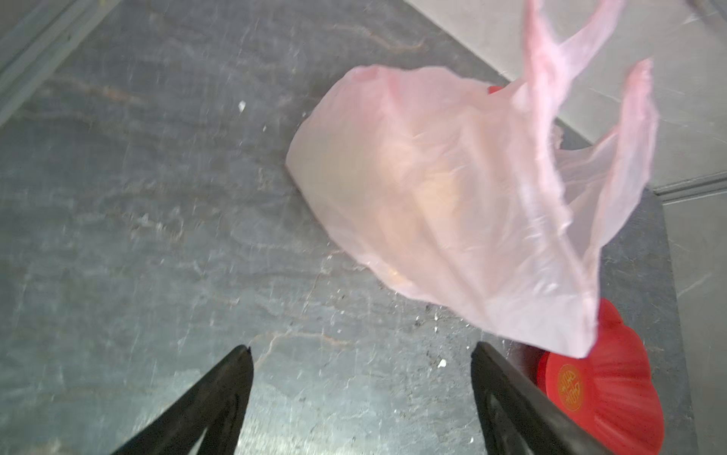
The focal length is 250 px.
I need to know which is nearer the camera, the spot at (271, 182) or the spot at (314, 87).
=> The spot at (271, 182).
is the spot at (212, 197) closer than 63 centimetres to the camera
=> Yes.
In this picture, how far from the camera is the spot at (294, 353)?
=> Approximately 26.1 centimetres.
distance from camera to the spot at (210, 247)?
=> Approximately 25.4 centimetres.
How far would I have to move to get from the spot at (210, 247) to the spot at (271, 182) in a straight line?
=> Approximately 8.9 centimetres.
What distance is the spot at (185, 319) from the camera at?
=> Approximately 23.5 centimetres.
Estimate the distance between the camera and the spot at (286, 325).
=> Approximately 26.4 centimetres.
